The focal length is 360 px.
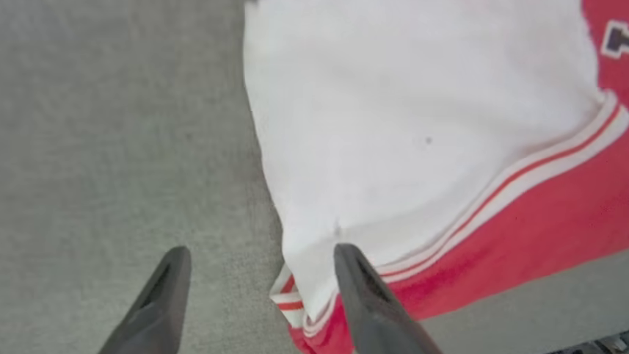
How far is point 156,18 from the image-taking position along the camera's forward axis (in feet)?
0.387

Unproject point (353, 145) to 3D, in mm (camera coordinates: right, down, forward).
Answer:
(15, -12, 143)

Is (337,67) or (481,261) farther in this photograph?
(481,261)

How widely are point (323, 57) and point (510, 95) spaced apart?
0.076 metres

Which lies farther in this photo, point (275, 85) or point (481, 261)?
point (481, 261)

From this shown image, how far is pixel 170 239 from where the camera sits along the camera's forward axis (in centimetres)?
13.6

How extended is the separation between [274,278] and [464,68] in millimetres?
111

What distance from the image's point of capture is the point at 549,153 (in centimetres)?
16.3

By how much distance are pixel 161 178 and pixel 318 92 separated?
66mm

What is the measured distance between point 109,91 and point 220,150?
0.043 meters

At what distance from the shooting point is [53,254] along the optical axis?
0.421 feet

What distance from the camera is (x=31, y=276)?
0.129 meters

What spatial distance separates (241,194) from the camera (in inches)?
5.42

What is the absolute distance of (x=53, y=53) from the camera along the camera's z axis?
0.113 meters

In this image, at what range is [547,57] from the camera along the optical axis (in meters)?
0.150

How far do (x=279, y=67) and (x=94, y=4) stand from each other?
2.57 inches

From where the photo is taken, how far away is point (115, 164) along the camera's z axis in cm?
12.5

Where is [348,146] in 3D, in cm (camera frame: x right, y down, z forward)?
(1.3, -1.2, 14.3)

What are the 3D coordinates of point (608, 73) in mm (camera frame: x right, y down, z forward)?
(119, -42, 159)

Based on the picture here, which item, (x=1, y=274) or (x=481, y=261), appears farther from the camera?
(x=481, y=261)

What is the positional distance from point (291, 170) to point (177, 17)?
67 mm
